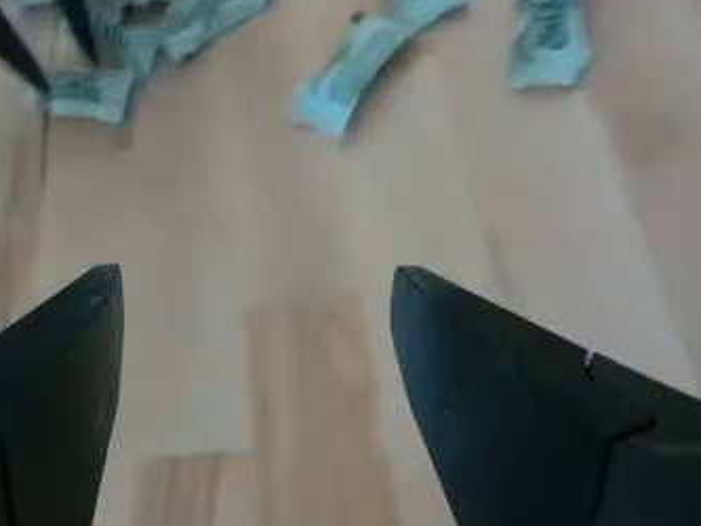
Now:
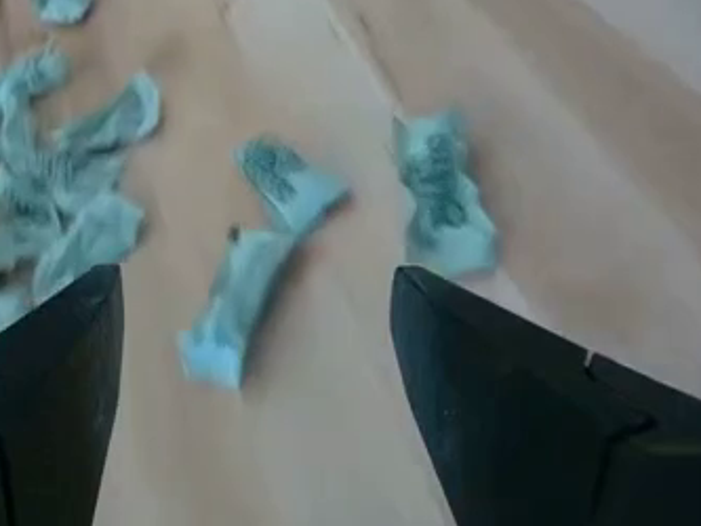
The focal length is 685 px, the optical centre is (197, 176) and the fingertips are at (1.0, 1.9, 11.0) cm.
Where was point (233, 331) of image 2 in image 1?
[346, 92]
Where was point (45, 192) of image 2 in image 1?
out of view
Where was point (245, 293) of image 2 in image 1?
[361, 65]
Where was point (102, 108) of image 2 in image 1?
out of view
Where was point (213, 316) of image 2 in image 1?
[330, 77]
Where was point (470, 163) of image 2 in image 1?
[585, 0]
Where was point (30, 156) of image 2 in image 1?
out of view
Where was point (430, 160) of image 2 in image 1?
out of view
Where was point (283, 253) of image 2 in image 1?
[400, 41]
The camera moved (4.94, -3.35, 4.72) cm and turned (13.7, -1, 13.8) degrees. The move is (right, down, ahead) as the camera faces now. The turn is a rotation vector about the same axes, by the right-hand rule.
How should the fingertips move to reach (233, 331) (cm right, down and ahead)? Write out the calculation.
Same point in image 1: (346, 92)
Lens distortion: small
Without the rotation = (346, 92) rotated by (-13.7, 1, -13.8) degrees = (353, 220)
Disparity in x = 353 - 233 = 120 px
Pixels from centre = 353 - 197 = 156 px
Depth = (focal length * move right - pixels from centre * move ahead) / disparity = (685 * 4.94 - 156 * 4.72) / 120 = (3383.9 - 736.32) / 120 = 2647.58 / 120 = 22.1 cm
Right of the camera = (x - centre x) * depth / focal length = (233 - 197) * 22.1 / 685 = 1.2 cm
Down from the camera = (y - centre y) * depth / focal length = (331 - 176) * 22.1 / 685 = 5.0 cm
From the fingertips = (right, down, depth) - fingertips = (1.2, 5.0, 22.1) - (1.0, 1.9, 11.0) = (0.2, 3.1, 11.1) cm
Would closing now pinch that exact spot? no
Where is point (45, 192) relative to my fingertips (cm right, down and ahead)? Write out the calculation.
Same point in image 1: out of view, so can't triangulate
Estimated depth: about 30.2 cm
Right of the camera = (x - centre x) * depth / focal length = (45 - 197) * 30.2 / 685 = -6.7 cm
Down from the camera = (y - centre y) * depth / focal length = (192 - 176) * 30.2 / 685 = 0.7 cm
From the fingertips = (right, down, depth) - fingertips = (-6.7, 0.7, 30.2) - (1.0, 1.9, 11.0) = (-7.7, -1.2, 19.2) cm
Would closing now pinch that exact spot? no
